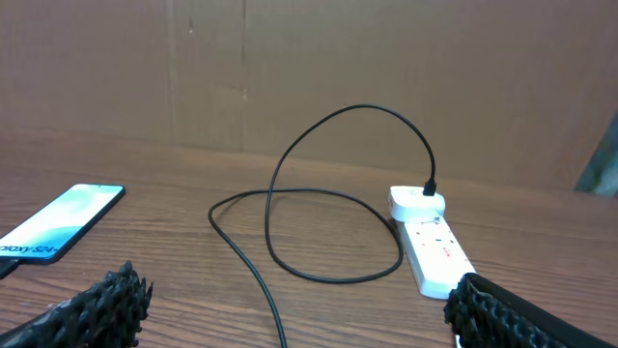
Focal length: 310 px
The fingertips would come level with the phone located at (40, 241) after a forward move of 21.3 cm.
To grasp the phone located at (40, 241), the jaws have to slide left.
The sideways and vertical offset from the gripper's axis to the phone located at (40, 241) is 30.2 cm left and 14.5 cm down.
